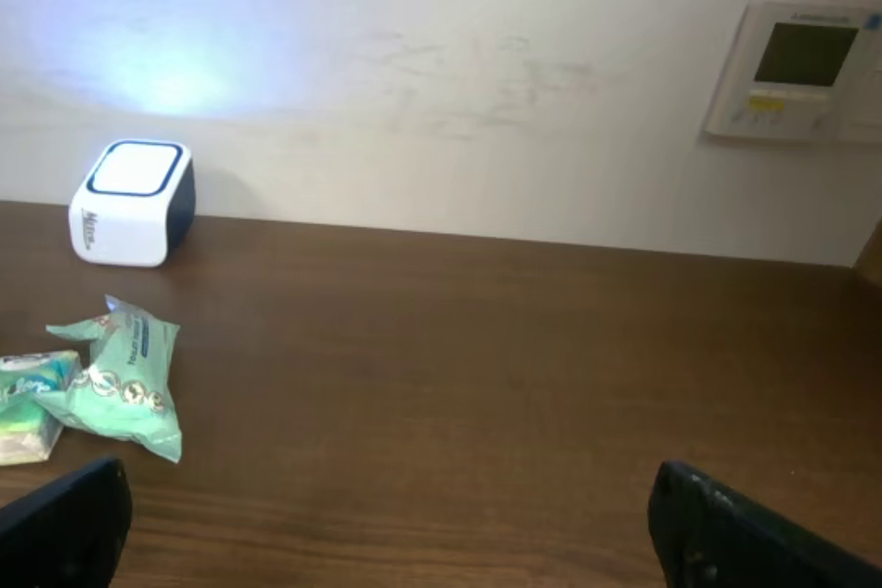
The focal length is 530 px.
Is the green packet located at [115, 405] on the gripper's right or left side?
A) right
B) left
B
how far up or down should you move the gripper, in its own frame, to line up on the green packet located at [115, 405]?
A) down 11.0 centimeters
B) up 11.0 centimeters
A
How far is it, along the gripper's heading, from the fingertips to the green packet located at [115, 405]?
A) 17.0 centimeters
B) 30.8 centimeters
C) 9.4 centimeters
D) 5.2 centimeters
A
